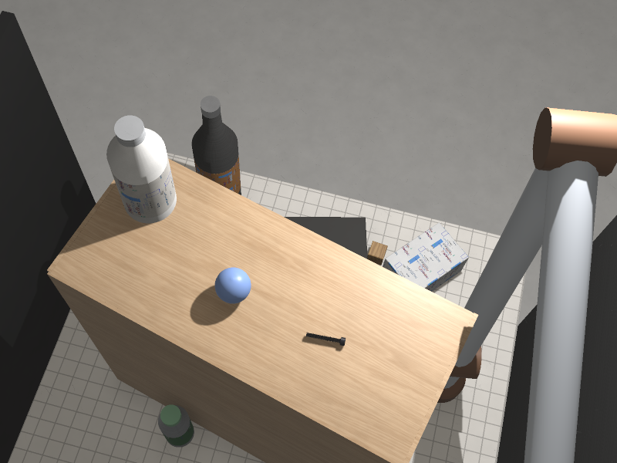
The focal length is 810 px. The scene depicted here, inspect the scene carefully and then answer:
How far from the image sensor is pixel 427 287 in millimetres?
1381

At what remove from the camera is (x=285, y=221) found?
96.0cm

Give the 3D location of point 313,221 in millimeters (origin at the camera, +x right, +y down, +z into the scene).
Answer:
(9, -17, 1460)

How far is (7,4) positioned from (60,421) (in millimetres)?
1679

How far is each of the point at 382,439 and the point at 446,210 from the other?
1.497m

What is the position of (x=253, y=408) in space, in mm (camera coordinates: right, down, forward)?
(-67, 214, 975)

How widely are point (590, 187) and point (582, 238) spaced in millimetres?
48

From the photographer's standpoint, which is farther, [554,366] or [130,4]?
[130,4]

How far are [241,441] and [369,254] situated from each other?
1.316ft

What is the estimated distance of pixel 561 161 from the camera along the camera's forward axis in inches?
29.79

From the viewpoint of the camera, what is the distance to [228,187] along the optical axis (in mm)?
1403

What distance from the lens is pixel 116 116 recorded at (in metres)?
2.377

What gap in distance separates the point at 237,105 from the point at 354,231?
1070 millimetres

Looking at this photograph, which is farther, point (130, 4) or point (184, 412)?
point (130, 4)

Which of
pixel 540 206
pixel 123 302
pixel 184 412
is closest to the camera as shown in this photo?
pixel 540 206

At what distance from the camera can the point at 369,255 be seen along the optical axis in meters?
1.435

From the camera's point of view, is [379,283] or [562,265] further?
[379,283]

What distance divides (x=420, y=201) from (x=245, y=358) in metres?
1.486

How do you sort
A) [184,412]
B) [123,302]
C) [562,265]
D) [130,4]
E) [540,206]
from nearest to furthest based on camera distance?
1. [562,265]
2. [540,206]
3. [123,302]
4. [184,412]
5. [130,4]

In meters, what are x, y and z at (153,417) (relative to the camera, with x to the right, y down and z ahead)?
(-0.254, 0.306, 1.323)

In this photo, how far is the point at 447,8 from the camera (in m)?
2.603

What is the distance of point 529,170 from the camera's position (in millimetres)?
2362

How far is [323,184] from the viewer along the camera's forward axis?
231.3 cm
